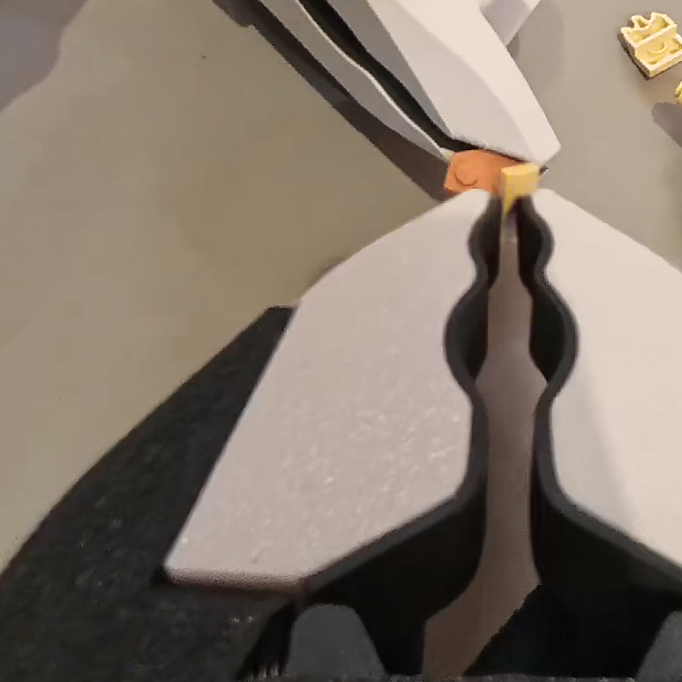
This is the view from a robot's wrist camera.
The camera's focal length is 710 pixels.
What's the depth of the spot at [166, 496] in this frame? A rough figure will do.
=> Close to 0.08 m.
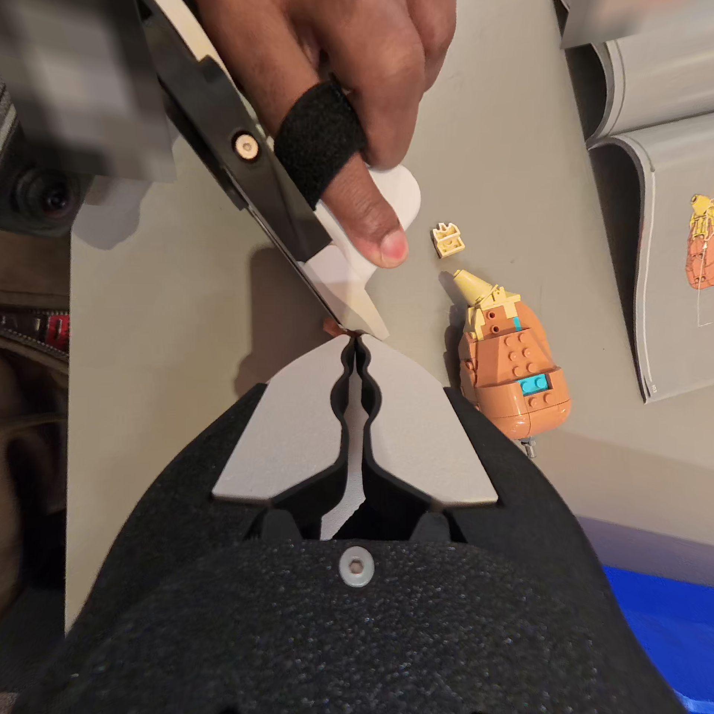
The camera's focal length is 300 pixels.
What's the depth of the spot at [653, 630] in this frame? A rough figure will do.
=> Close to 0.14 m.
